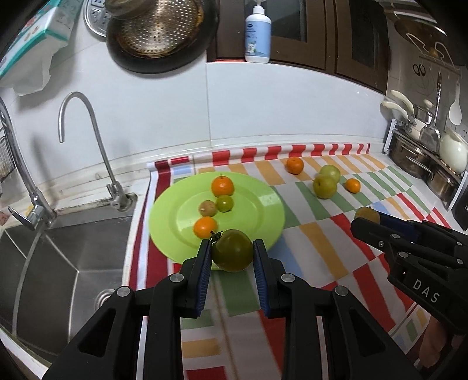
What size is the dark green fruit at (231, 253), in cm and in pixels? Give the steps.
Physical span ≈ 2.8 cm
Opposite edges: (220, 268), (246, 235)
Span in pixels = √((246 − 220)² + (268 − 235)²) = 42 px
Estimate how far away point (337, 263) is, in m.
0.217
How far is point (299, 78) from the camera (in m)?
0.349
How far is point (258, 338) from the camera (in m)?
0.151
